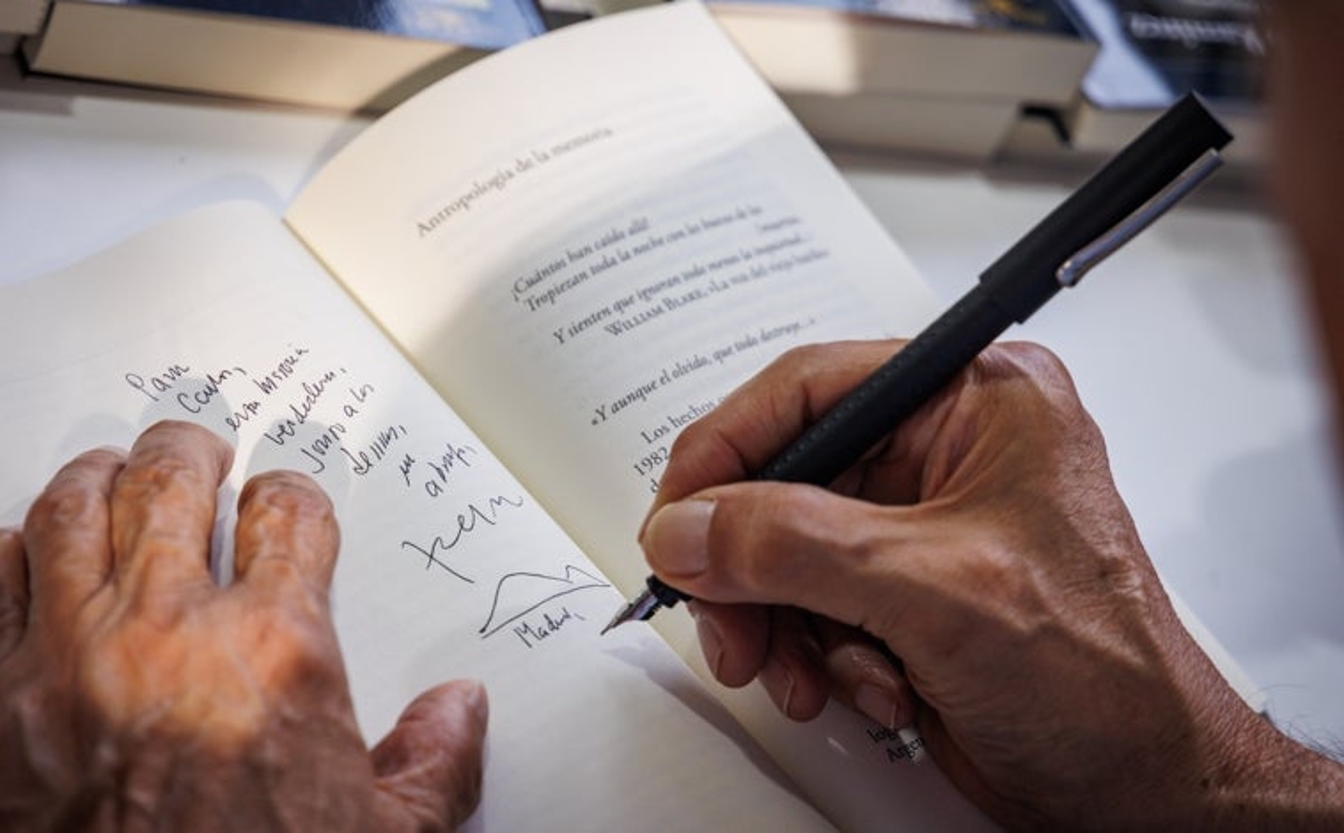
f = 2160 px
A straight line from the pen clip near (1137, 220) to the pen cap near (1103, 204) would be 7 millimetres long.
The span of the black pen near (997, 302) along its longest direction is 147 millimetres.
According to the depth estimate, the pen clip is 395 millimetres from the camera.
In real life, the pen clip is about 38 millimetres long.
